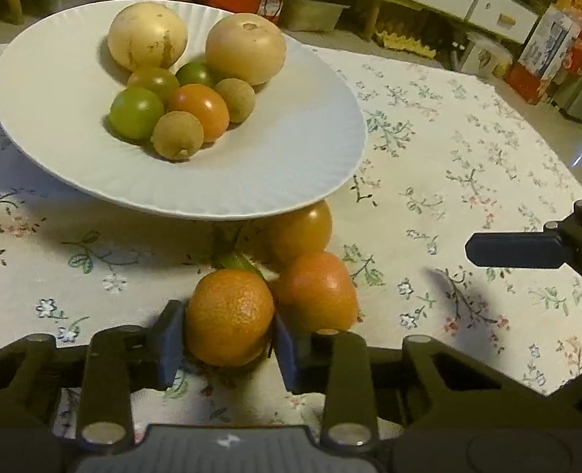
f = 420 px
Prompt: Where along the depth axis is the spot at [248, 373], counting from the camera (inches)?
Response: ~6.4in

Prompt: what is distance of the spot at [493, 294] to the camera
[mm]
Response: ~236mm

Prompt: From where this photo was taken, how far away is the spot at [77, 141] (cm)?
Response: ~17.6cm

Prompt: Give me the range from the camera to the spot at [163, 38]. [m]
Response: ~0.218m

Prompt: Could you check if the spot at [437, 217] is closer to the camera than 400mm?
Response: Yep

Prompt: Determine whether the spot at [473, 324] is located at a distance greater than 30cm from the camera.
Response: Nope

